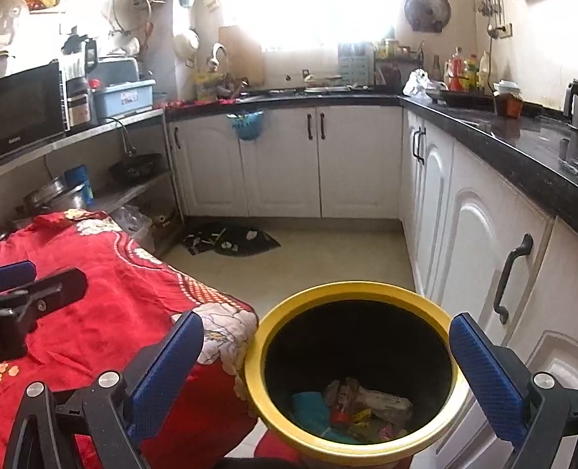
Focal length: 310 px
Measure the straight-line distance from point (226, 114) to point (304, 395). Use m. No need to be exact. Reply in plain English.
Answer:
They're about 1.4 m apart.
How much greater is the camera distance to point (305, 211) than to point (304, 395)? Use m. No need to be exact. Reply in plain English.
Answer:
Looks like 1.2 m.
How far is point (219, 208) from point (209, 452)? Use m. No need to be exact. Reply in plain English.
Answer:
Roughly 1.6 m in a straight line.
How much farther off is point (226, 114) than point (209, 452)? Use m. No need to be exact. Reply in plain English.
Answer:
About 1.2 m further away.
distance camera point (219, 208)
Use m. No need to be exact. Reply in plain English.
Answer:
Around 1.8 m.
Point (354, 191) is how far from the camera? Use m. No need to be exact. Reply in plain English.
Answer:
1.5 m from the camera.
